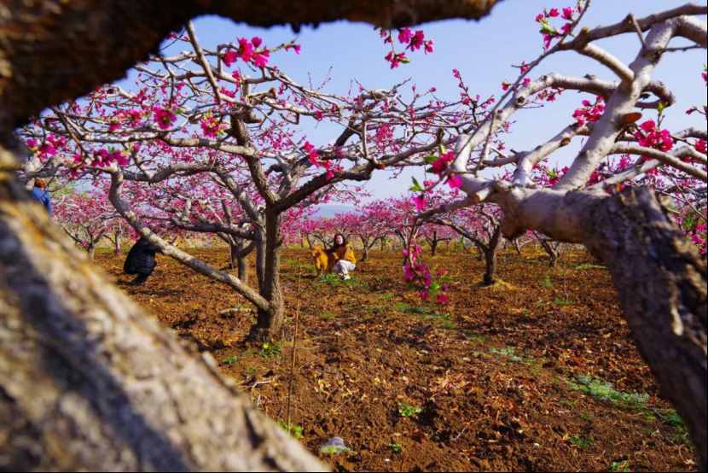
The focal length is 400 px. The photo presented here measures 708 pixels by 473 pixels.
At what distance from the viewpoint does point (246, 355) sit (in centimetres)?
501

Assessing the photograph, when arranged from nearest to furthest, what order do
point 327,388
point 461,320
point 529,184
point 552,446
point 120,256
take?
point 529,184 < point 552,446 < point 327,388 < point 461,320 < point 120,256

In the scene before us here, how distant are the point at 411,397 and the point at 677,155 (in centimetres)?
311

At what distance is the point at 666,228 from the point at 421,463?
2.35 meters

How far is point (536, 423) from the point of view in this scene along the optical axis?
12.1ft

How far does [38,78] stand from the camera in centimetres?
103

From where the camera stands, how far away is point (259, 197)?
1122 cm

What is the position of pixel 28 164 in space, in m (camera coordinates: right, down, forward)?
(-3.88, -0.86, 4.71)

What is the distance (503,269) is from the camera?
15383 mm

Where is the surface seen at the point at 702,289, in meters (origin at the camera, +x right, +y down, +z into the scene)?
(1.11, 0.17, 1.26)

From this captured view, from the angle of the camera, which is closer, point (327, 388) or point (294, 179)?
point (327, 388)

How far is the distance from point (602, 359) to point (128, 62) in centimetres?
653

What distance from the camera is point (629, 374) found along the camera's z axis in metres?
5.11

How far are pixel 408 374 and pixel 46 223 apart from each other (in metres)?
4.41

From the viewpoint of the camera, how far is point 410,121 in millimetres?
4746

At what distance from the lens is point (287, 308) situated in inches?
310

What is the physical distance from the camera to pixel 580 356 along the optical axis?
18.9 feet

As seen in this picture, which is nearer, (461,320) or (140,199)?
(461,320)

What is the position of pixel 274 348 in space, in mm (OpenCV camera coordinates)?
(-1038, 1461, 5145)

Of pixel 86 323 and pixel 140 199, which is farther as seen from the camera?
pixel 140 199

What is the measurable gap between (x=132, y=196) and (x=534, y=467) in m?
13.5

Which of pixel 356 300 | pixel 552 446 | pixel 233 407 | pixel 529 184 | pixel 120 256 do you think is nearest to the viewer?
pixel 233 407

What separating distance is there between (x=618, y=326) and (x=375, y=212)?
1683cm
